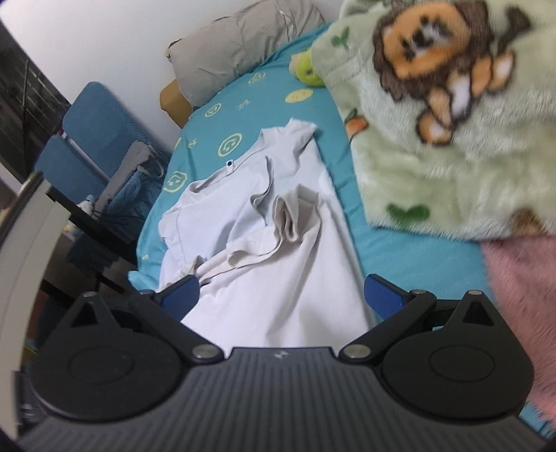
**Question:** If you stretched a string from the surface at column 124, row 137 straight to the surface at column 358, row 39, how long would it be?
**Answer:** 128.4 centimeters

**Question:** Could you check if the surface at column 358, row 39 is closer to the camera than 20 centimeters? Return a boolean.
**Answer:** false

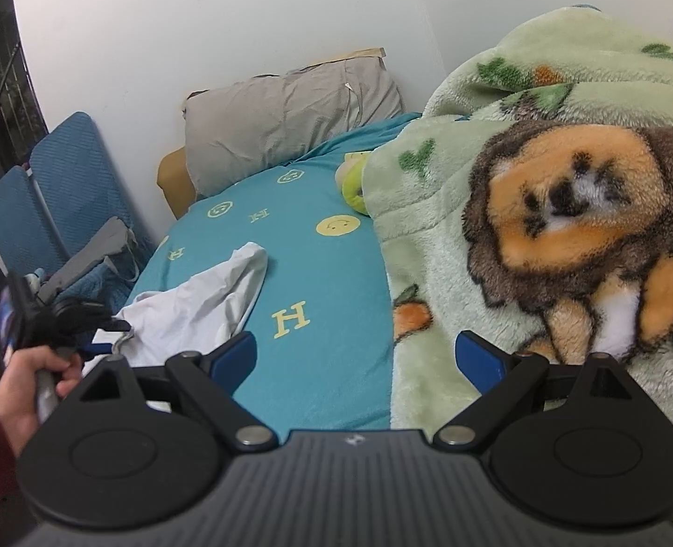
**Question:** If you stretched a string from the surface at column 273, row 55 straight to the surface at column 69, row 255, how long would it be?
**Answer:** 114.0 centimeters

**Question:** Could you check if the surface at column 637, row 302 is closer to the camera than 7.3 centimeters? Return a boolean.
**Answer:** false

